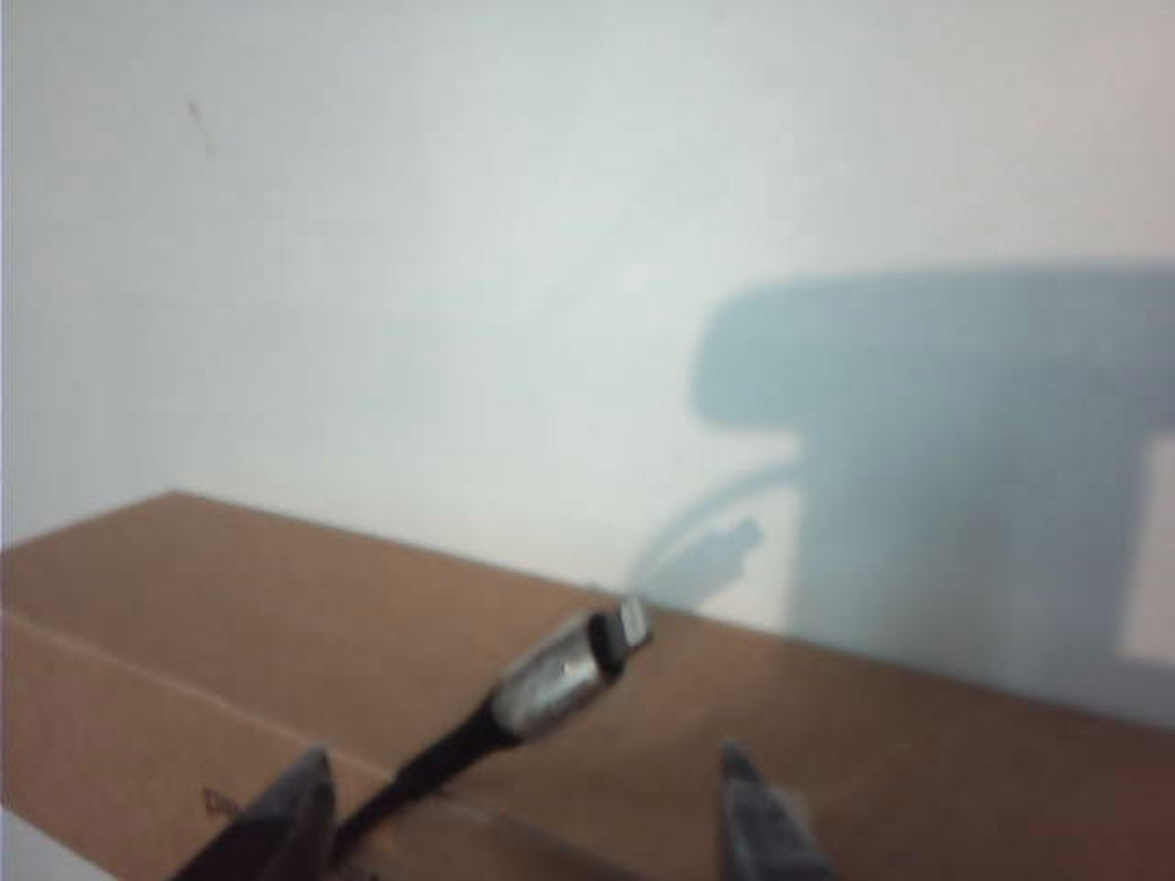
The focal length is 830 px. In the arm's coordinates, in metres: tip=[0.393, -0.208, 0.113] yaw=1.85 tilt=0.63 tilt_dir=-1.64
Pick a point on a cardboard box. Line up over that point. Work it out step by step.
Cardboard box: pixel (193, 641)
Going straight down, the gripper lands at: (587, 721)
Error right in the picture: about -0.100 m
Error up in the picture: about -0.026 m (measured in the arm's xy plane; from this camera angle, the point appears above the landing spot)
Picture right, in the arm's axes = (cos(yaw), sin(yaw)) = (cos(1.85), sin(1.85)) = (-0.276, 0.961)
Picture up, in the arm's axes = (-sin(yaw), cos(yaw)) = (-0.961, -0.276)
Move = error right * picture right + error up * picture up = -0.100 * (-0.276, 0.961) + (-0.026) * (-0.961, -0.276) = (0.053, -0.089) m
Goal = tip + move = (0.393, -0.208) + (0.053, -0.089) = (0.446, -0.297) m
Distance to move = sqrt(0.053^2 + (-0.089)^2) = 0.104 m
Lined up before the move (within 0.02 m)? 0.104 >= 0.02, so no
